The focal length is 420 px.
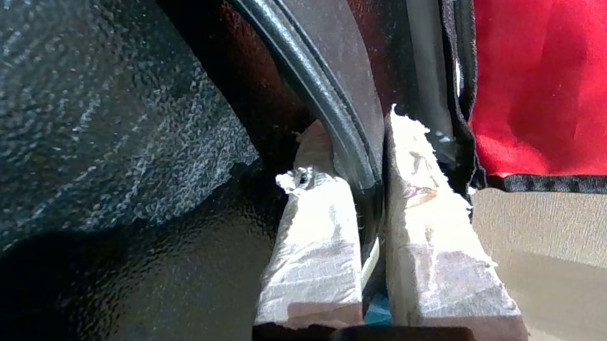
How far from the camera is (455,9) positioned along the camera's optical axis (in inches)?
6.58

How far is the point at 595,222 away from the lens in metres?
0.318

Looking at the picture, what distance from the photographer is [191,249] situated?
0.115 metres

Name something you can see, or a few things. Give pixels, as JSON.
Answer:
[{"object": "black curved handle", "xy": [300, 41]}]

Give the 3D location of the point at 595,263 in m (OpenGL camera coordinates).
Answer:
(0.258, -0.082, -0.356)

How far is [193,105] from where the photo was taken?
106mm

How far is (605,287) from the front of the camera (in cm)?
37.8

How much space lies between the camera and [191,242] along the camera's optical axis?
11.5cm

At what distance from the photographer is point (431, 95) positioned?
0.193m

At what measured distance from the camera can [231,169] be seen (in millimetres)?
119
